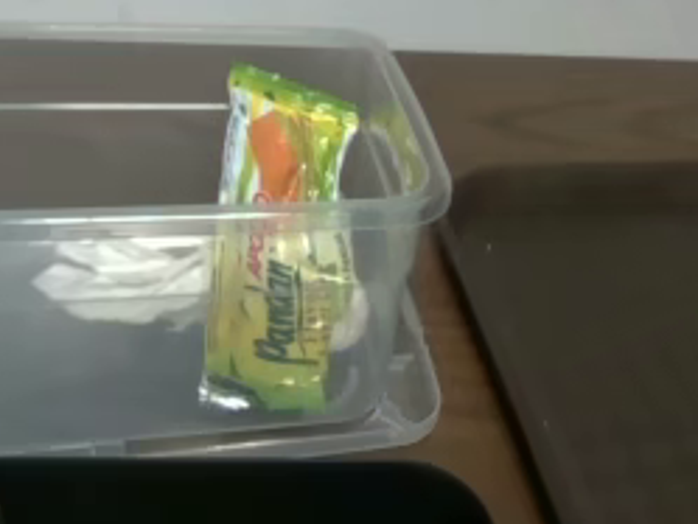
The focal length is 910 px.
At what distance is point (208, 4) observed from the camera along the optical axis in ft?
1.91

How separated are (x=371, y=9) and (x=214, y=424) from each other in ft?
1.18

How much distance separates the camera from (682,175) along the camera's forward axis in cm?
46.8

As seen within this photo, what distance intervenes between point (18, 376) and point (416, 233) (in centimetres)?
13.1

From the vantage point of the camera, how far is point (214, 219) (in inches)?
10.17

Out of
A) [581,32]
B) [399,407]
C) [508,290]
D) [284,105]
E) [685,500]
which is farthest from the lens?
[581,32]

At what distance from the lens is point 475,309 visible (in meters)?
0.37

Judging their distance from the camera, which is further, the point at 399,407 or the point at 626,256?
the point at 626,256

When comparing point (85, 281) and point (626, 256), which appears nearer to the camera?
point (85, 281)

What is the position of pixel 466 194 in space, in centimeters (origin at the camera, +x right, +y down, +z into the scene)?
(5.8, -3.3, 44.3)

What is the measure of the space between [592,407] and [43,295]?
0.20 m

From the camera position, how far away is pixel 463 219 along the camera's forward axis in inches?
17.11

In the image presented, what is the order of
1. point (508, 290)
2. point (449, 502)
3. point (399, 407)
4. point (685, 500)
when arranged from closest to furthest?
point (449, 502), point (685, 500), point (399, 407), point (508, 290)

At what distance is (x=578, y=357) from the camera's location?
362mm

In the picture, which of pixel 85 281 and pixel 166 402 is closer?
pixel 85 281

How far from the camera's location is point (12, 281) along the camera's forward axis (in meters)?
0.26

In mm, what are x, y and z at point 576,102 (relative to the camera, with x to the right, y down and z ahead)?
(143, -101, 562)

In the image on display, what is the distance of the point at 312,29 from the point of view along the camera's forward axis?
23.52 inches

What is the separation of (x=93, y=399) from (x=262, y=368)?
55 millimetres

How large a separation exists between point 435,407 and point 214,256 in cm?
10.8

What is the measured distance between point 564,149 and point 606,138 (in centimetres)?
3.5

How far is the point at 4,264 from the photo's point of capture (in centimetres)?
25.6

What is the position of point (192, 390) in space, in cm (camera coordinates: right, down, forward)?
(-5.1, 4.2, 30.6)
